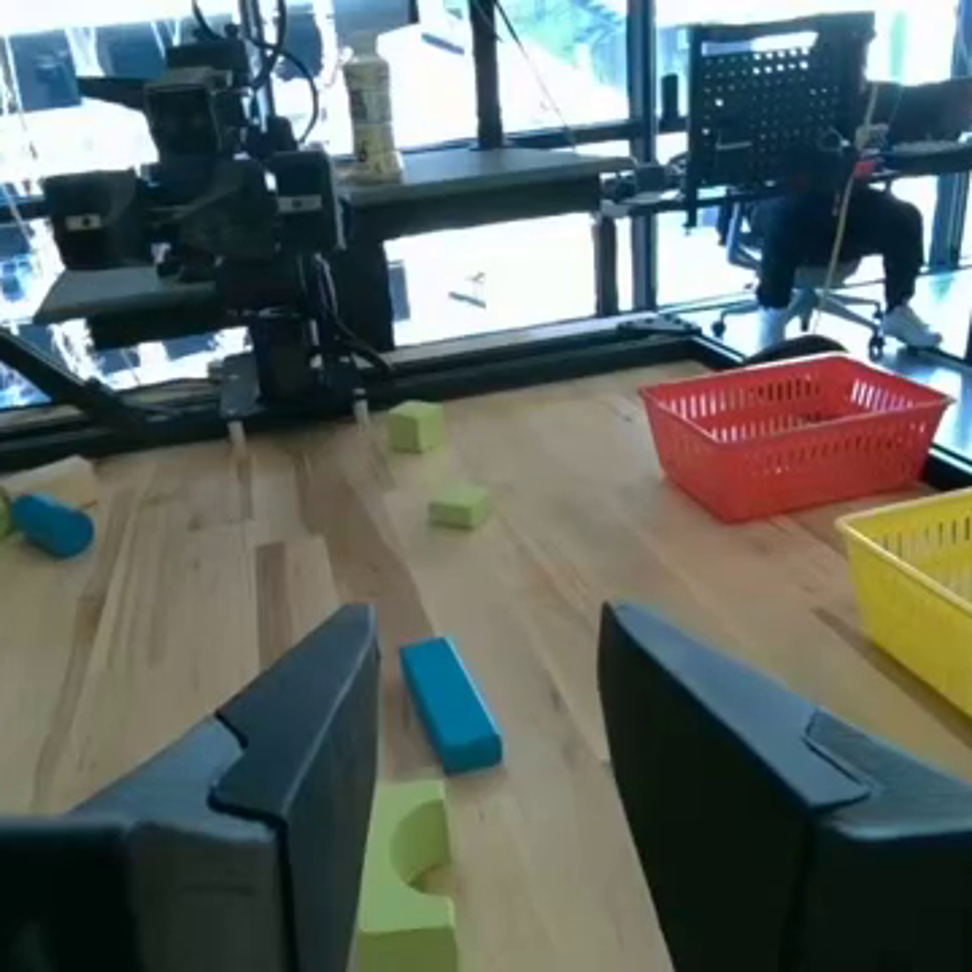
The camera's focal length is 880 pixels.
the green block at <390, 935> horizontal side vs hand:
left
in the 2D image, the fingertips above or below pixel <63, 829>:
above
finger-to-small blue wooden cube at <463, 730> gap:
25 cm
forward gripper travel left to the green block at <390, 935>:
9 cm
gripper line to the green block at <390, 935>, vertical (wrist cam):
down: 15 cm
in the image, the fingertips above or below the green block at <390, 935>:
above
